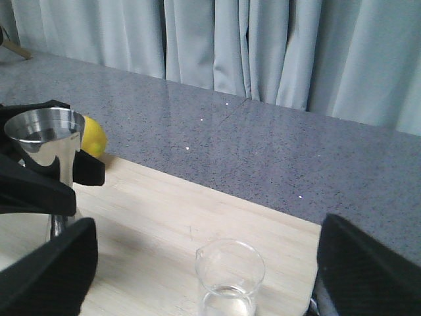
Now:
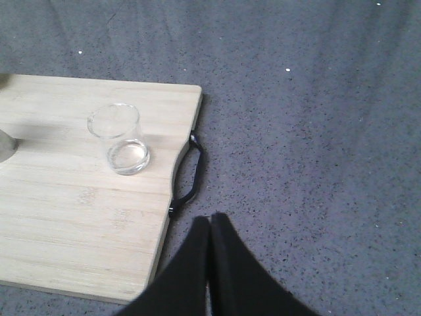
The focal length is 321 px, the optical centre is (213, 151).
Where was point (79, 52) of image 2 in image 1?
[187, 148]
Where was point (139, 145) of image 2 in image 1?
[246, 300]
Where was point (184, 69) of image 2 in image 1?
[299, 196]
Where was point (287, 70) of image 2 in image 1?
out of view
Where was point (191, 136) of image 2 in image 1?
[311, 301]
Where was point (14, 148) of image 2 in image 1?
hidden
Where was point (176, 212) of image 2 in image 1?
out of view
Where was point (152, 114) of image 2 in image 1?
[262, 252]
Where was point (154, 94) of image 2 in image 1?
[266, 223]
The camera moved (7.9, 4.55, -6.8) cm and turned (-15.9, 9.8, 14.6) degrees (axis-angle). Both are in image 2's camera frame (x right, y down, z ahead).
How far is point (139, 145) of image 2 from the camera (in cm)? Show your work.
In image 1: (246, 300)
Lens distortion: small
With the camera's turn undone = (246, 300) rotated by (15.9, -9.8, -14.6) degrees = (213, 197)
Shift in x = 213 − 139 = 74 px
Pixels from centre = 213 − 213 = 0 px
Depth = (focal length × move right − pixels from centre × move ahead) / shift = (321 × 7.9 − 0 × (-6.8)) / 74 = (2535.9 − 0) / 74 = 2535.9 / 74 = 34.3 cm
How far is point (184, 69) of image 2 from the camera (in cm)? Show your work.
In image 1: (299, 196)
Lens distortion: small
With the camera's turn undone = (299, 196) rotated by (15.9, -9.8, -14.6) degrees = (240, 91)
Shift in x = 240 − 184 = 56 px
Pixels from centre = 240 − 213 = 27 px
Depth = (focal length × move right − pixels from centre × move ahead) / shift = (321 × 7.9 − 27 × (-6.8)) / 56 = (2535.9 − (-183.6)) / 56 = 2719.5 / 56 = 48.6 cm
